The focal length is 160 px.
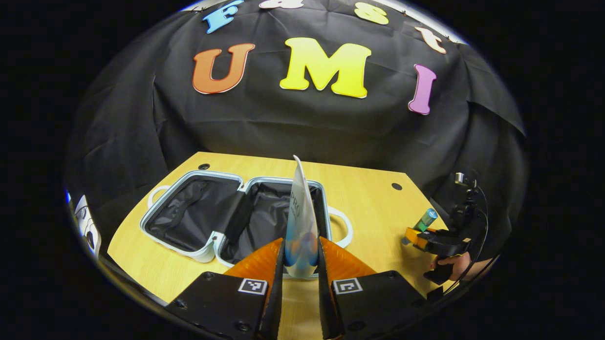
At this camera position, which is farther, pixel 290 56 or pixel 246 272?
pixel 290 56

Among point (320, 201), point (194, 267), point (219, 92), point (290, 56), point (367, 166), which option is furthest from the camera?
point (367, 166)

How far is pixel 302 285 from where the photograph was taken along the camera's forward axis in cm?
22.0

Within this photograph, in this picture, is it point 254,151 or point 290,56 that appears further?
point 254,151

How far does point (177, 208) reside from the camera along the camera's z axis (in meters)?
0.29

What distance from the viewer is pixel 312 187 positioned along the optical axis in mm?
428

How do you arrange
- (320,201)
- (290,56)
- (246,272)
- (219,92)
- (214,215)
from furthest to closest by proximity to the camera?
(219,92) → (290,56) → (320,201) → (214,215) → (246,272)

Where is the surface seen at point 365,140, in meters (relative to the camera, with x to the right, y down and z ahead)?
(0.270, -0.142, 0.615)

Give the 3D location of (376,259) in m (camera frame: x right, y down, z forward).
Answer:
(0.172, 0.237, 0.275)

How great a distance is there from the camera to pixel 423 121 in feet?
1.74

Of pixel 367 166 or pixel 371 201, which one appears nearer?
pixel 371 201

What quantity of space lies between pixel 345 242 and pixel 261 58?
2.382ft

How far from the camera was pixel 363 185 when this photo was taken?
55.5cm

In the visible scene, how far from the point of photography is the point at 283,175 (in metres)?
0.57

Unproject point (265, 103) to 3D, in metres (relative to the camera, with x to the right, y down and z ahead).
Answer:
(-0.146, -0.295, 0.546)

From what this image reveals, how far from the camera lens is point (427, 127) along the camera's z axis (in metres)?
0.54

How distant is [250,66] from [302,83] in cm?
23.1

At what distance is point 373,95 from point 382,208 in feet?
1.57

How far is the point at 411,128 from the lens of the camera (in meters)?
0.56

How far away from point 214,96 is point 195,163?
1.126 ft

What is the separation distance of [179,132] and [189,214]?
1.942ft

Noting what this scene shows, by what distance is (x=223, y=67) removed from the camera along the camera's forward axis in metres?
0.45

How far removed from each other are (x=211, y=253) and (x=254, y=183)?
0.25 m
